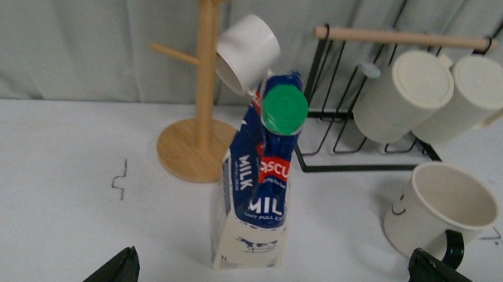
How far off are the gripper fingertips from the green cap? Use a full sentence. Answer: From the end effector fingertips to the green cap it is 13.6 cm.
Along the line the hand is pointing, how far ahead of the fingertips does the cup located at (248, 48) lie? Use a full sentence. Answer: For the fingertips to be even with the cup located at (248, 48), the arm must advance 31.7 cm.
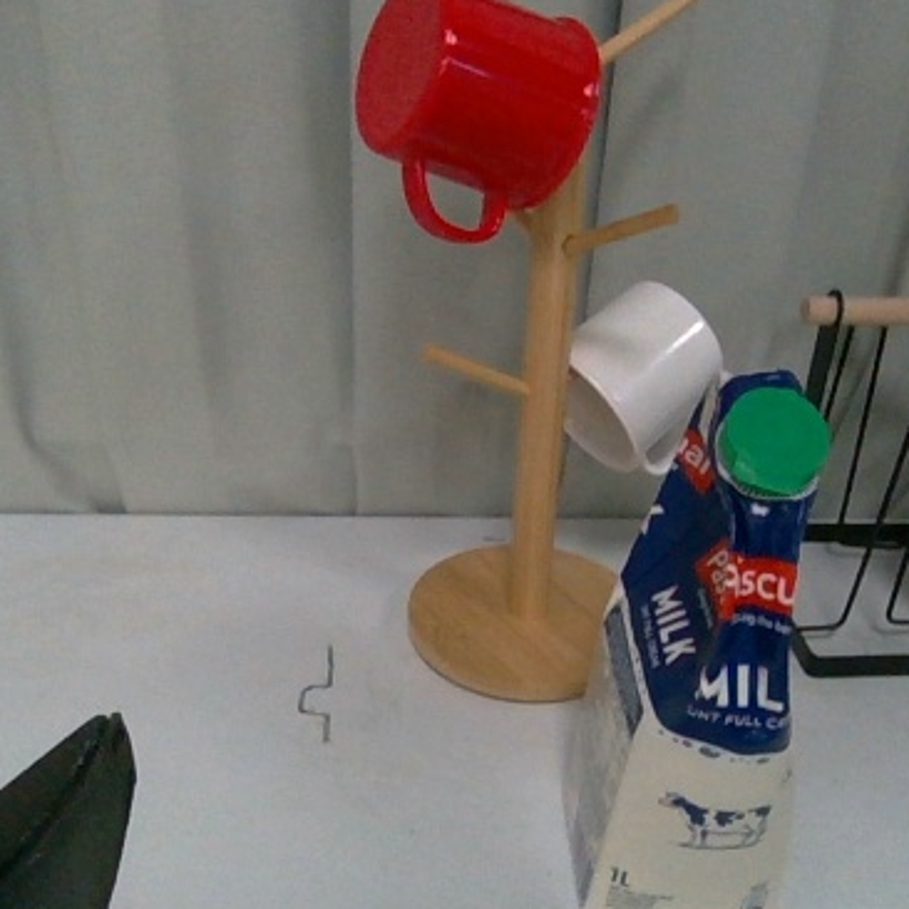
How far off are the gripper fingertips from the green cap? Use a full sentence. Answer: From the end effector fingertips to the green cap it is 20.6 cm.
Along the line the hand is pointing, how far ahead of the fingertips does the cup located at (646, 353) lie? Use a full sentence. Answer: For the fingertips to be even with the cup located at (646, 353), the arm must advance 35.8 cm.
